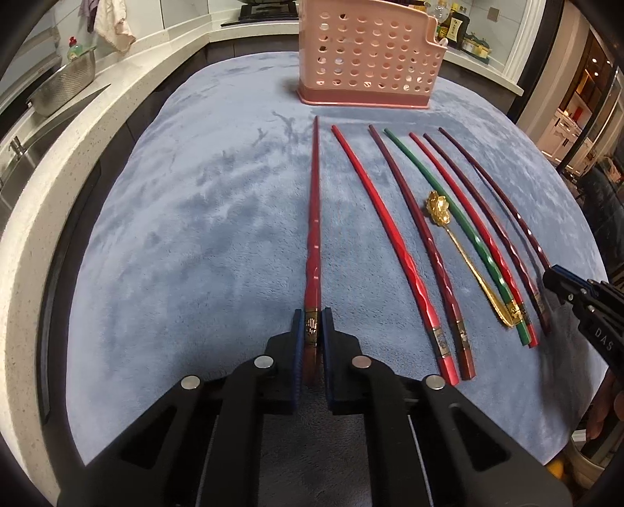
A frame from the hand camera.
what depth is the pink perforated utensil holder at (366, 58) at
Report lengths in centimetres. About 19.7 cm.
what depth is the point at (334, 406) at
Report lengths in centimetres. About 6.6 cm.
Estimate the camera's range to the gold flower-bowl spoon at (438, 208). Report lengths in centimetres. About 16.0 cm.
